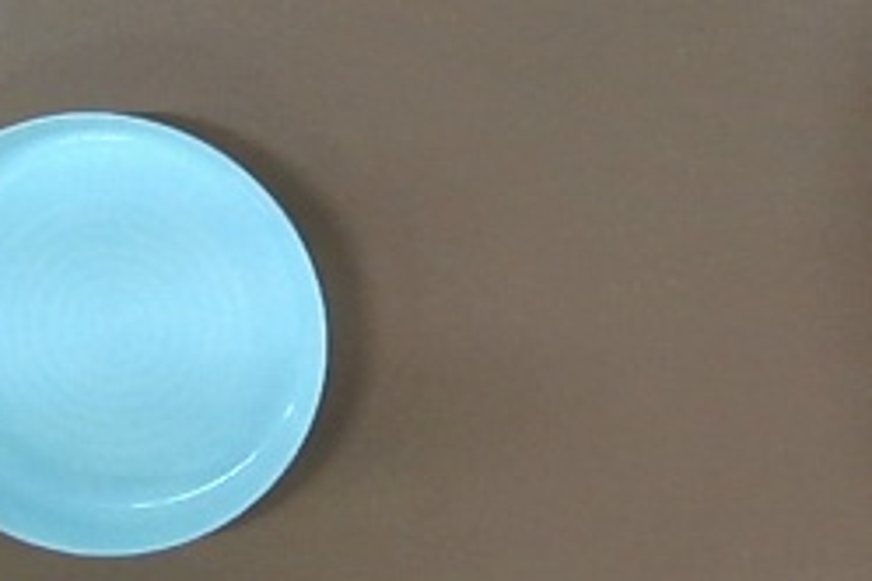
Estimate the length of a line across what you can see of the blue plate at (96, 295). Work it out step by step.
Real span ≈ 18.4 cm
Opposite edges: (98, 113), (98, 554)
Span in the image = 554 - 113 = 441 px
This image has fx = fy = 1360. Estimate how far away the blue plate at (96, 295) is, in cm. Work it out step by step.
Distance = focal length * real span / span in the image = 1360 * 18.4 / 441 = 56.7 cm
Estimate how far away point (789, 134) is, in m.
0.56
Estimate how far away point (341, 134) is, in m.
0.56
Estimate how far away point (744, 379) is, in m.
0.57
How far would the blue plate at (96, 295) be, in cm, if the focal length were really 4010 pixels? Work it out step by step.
Distance = focal length * real span / span in the image = 4010 * 18.4 / 441 = 167.3 cm
